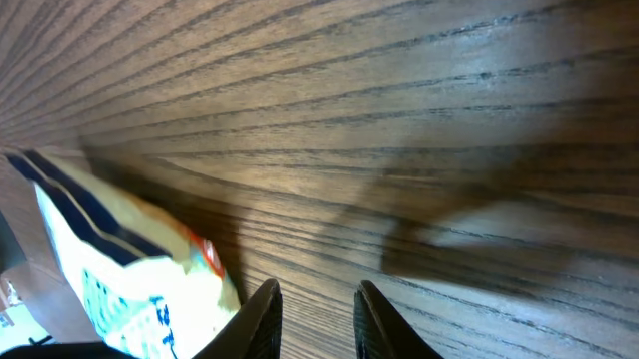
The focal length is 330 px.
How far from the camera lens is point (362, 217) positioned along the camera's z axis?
99 millimetres

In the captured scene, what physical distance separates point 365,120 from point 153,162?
0.369 feet

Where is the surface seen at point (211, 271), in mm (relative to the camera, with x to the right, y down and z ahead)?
(-46, 39, 137)

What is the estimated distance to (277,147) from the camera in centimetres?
10.7

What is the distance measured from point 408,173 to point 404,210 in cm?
1.1

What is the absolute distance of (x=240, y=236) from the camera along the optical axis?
5.45 inches

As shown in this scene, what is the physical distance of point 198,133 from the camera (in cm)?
12.6

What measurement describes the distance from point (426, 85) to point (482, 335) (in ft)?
0.237

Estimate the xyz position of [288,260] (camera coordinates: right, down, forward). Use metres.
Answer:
(-0.012, 0.032, 0.127)

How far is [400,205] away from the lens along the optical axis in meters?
0.091

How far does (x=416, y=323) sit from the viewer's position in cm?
10.5

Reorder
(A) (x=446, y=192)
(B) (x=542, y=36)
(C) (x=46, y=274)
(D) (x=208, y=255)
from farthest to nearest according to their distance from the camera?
1. (C) (x=46, y=274)
2. (D) (x=208, y=255)
3. (A) (x=446, y=192)
4. (B) (x=542, y=36)

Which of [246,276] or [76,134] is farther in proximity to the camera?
[76,134]

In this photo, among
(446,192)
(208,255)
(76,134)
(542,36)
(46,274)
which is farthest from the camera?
(46,274)

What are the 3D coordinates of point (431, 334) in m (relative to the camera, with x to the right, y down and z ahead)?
(0.036, 0.049, 0.103)

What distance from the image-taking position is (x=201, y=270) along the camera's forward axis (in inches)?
5.30

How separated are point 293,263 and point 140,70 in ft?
0.323

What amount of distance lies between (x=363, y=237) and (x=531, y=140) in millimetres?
53

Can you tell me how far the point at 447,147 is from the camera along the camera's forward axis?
77 millimetres

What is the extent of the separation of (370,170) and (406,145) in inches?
0.52

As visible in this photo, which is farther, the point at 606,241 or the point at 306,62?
the point at 306,62

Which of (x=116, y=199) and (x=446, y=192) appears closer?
(x=446, y=192)

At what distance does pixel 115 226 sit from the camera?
13.9cm
